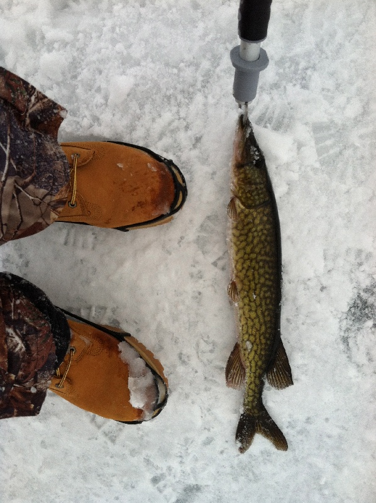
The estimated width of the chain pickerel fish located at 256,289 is 68 millimetres.
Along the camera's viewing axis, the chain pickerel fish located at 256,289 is 746 millimetres out.
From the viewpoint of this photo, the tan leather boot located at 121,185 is 743 millimetres away.
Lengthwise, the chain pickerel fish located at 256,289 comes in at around 436 millimetres.
